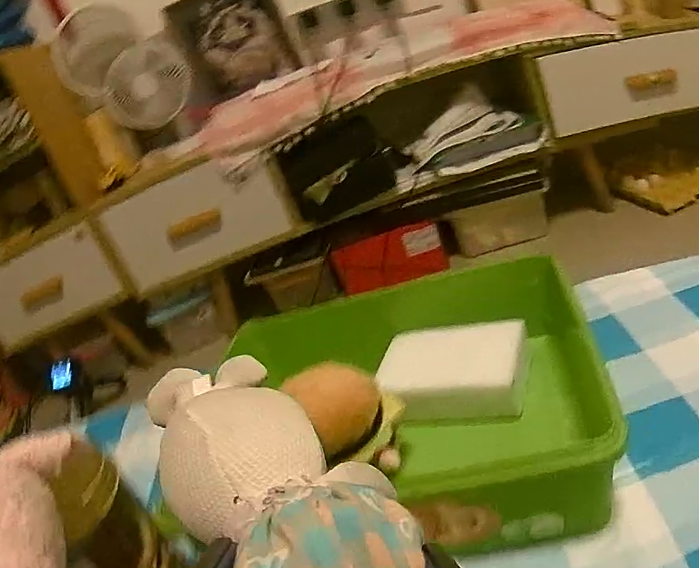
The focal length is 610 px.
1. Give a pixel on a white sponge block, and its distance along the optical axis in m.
x=455, y=364, 0.40m
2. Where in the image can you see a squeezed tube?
I'd need a view that shows the squeezed tube, and this one doesn't.
